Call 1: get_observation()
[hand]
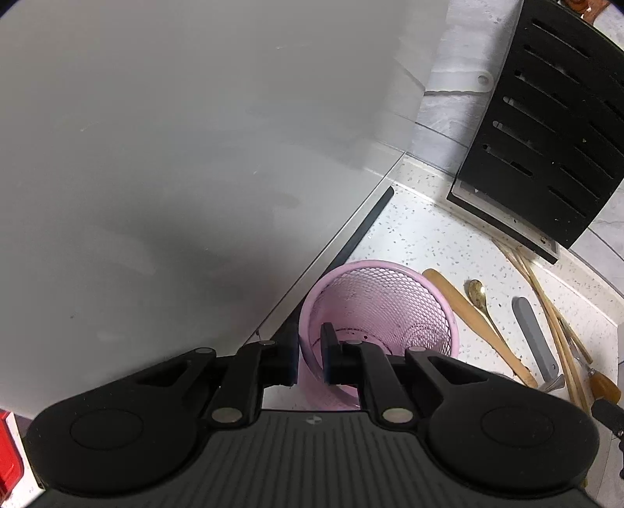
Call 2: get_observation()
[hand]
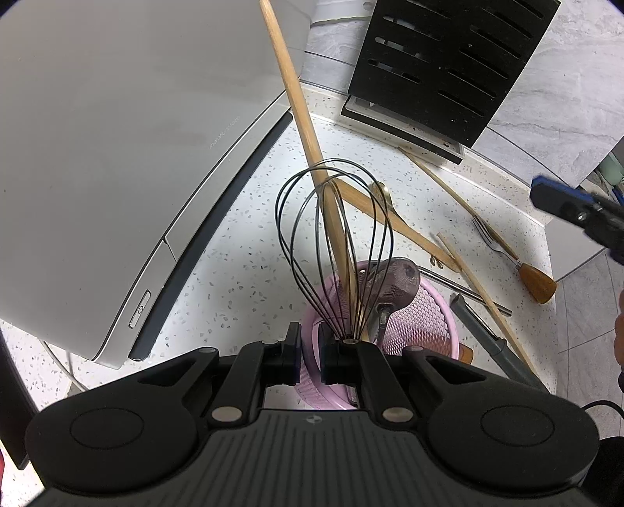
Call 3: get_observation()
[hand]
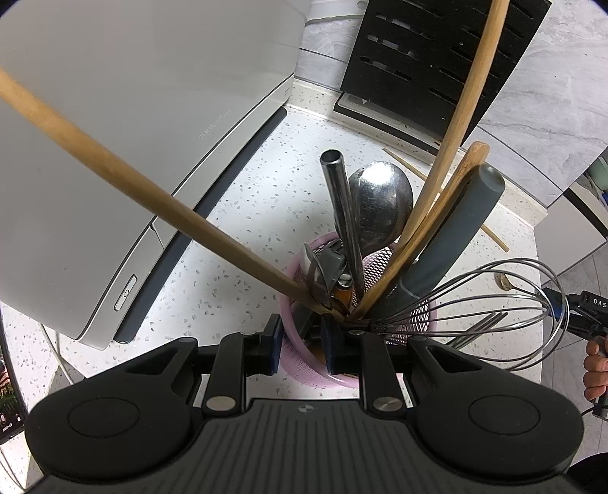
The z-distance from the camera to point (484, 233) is 33.0 centimeters.
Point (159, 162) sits 15.7 centimeters from the camera.
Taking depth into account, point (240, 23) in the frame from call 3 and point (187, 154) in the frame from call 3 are 10.6 centimeters apart.
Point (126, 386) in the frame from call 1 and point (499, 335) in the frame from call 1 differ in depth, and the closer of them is point (126, 386) in the frame from call 1.
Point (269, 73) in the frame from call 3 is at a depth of 24.9 centimeters.
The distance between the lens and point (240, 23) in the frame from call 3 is 14.9 centimeters.
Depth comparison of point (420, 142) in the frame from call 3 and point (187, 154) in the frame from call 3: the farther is point (420, 142) in the frame from call 3.
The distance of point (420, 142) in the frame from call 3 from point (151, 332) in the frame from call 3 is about 34.9 centimeters.
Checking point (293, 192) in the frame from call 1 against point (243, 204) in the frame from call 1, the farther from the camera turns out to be point (293, 192) in the frame from call 1.
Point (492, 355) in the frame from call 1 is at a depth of 24.0 centimeters.
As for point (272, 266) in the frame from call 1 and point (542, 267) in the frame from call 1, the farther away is point (542, 267) in the frame from call 1.
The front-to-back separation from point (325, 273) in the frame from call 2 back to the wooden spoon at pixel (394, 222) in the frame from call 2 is 4.3 centimeters.
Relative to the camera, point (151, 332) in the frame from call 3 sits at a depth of 20.3 centimeters.
